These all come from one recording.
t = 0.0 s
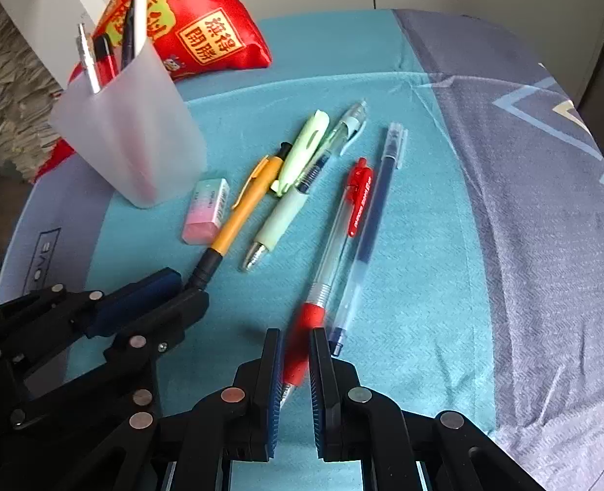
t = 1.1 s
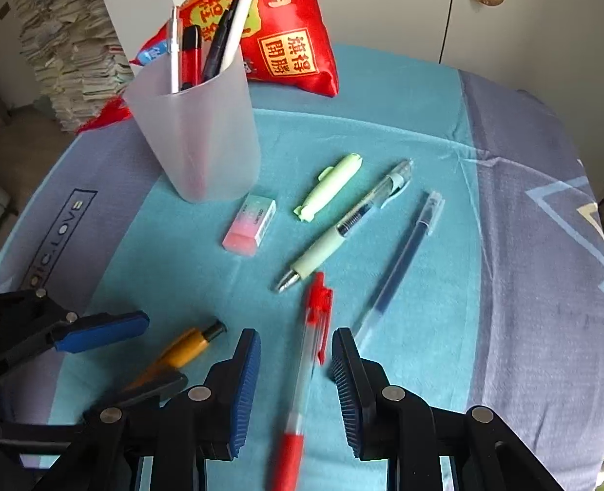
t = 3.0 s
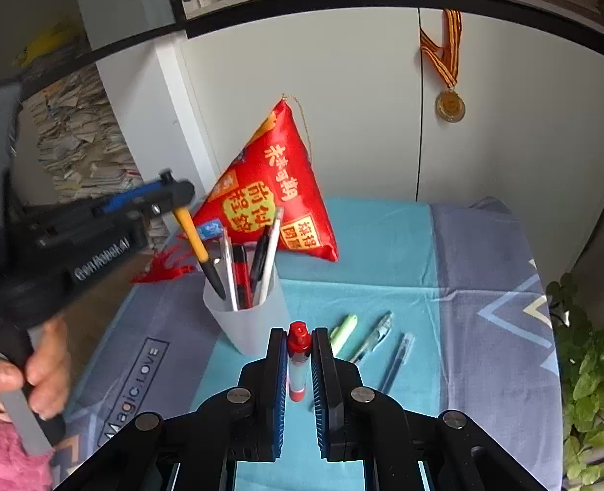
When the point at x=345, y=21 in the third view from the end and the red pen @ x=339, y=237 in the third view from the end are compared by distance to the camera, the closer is the red pen @ x=339, y=237 in the third view from the end.
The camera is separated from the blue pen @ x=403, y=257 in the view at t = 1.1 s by 17cm.
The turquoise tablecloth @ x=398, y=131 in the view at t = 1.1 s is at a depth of 23cm.
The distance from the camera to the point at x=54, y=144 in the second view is 117cm.
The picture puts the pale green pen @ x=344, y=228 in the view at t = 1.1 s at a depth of 18cm.
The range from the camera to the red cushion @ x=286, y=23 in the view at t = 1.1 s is 21cm.
